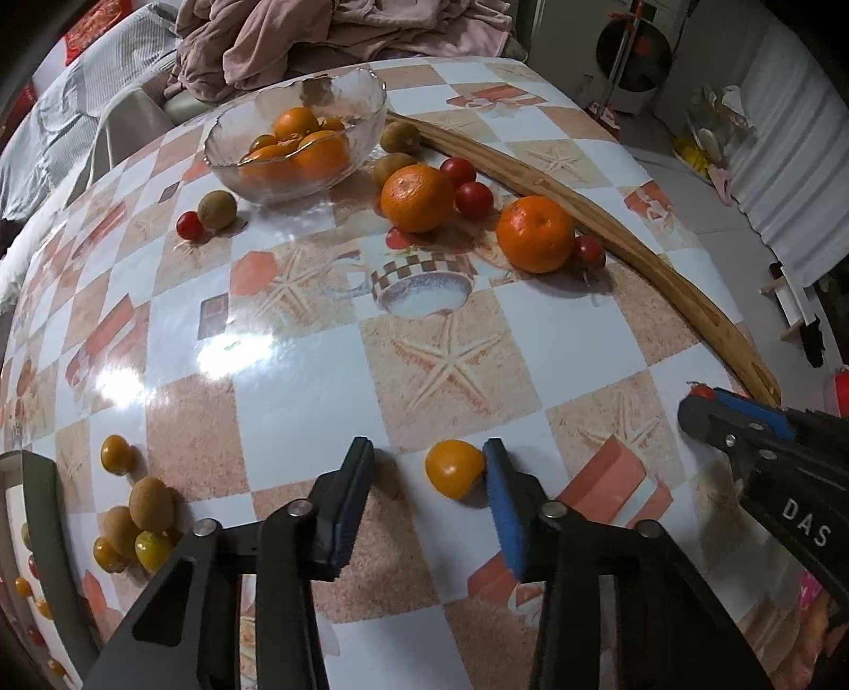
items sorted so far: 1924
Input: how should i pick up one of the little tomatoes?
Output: close on it gently from both sides so it doesn't get squashed.
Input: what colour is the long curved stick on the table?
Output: light brown
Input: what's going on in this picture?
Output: a robot's gripper is reaching toward a small round fruit on a table with a checkered starfish-patterned cloth, with more fruit, a bowl and a long wooden stick around it.
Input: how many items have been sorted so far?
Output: 1924 items
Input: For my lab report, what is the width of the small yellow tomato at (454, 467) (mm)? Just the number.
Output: 20
